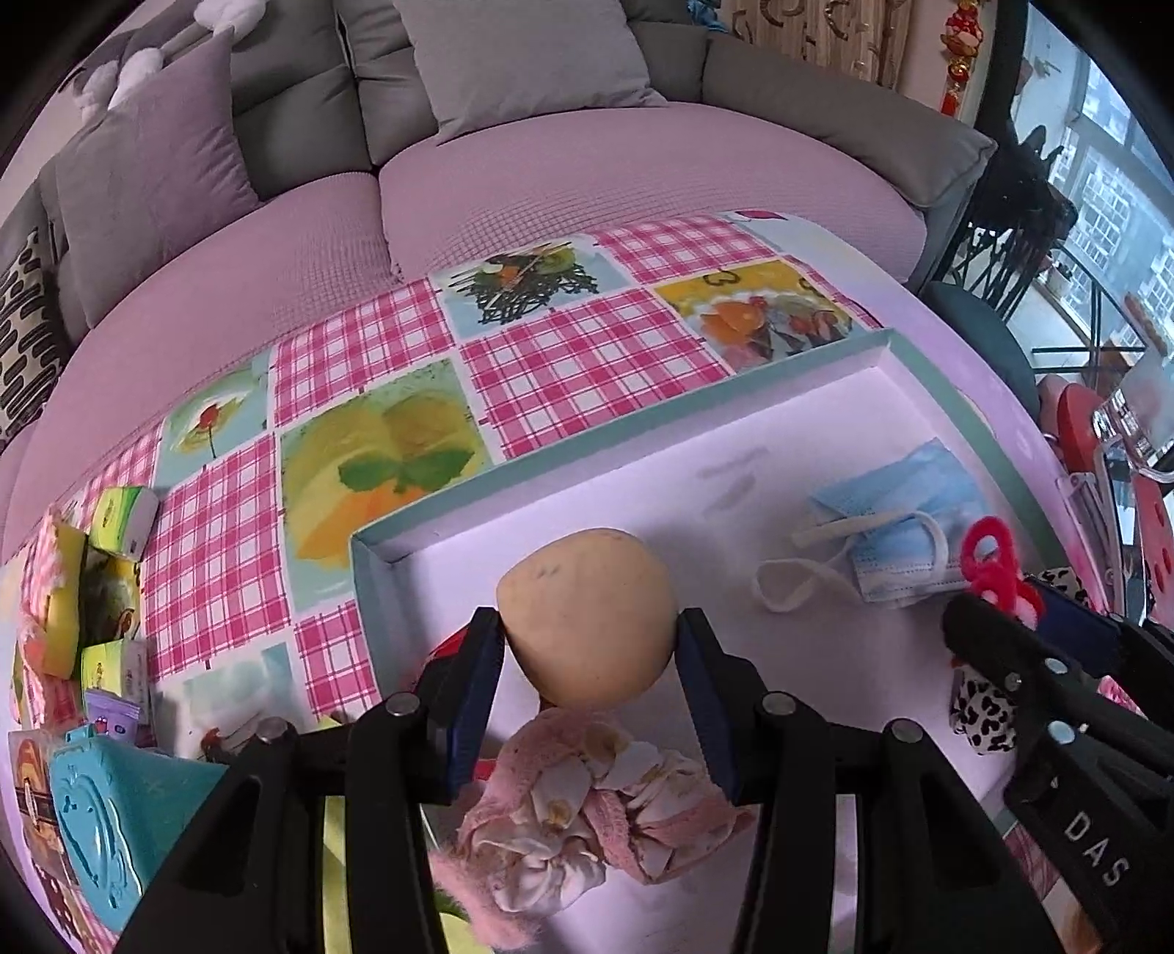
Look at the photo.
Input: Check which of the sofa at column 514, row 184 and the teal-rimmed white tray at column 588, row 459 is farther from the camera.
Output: the sofa
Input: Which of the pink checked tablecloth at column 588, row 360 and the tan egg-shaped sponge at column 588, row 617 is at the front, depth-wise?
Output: the tan egg-shaped sponge
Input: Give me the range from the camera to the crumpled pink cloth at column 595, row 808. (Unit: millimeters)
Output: 109 millimeters
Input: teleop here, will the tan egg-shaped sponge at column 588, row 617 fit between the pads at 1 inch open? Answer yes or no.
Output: no
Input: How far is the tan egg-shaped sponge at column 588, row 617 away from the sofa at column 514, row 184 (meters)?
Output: 0.466 meters
